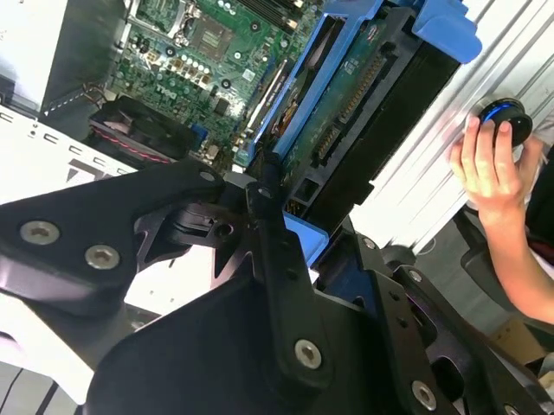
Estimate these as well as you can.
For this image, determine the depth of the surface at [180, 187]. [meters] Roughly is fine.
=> 0.10 meters.
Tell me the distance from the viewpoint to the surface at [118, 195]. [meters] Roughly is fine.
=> 0.08 meters.
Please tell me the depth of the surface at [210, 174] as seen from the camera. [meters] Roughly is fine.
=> 0.11 meters.
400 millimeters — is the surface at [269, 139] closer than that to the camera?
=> Yep.
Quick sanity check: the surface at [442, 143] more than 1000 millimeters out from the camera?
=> Nope.
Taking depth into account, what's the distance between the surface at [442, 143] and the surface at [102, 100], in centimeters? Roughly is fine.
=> 45 centimeters.
